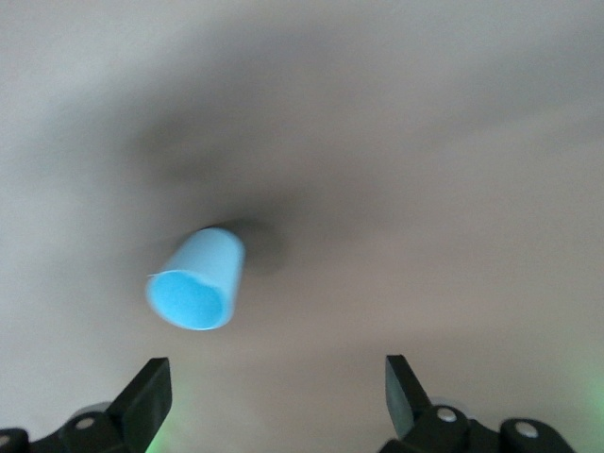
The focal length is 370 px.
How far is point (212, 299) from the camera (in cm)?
35.4
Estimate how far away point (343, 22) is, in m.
0.27
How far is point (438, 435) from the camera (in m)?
0.10
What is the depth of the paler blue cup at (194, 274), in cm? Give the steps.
Real size ~ 10.0 cm
Edge pixels: (184, 328), (204, 230)
Size in the image = sqrt((204 - 184)**2 + (328 - 230)**2) = 100 px
Distance from the camera = focal length * real size / size in the image = 370 * 10.0 / 100 = 37.0 cm
